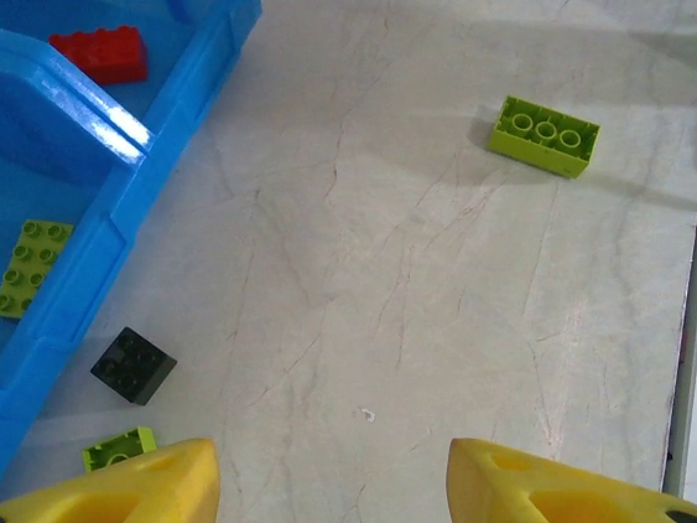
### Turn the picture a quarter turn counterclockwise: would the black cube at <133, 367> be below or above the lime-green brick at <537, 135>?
below

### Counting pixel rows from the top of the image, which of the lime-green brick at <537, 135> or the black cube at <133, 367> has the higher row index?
the black cube

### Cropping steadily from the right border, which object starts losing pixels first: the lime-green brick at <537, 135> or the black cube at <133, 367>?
the lime-green brick

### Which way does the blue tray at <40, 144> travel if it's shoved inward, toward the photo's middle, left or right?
right

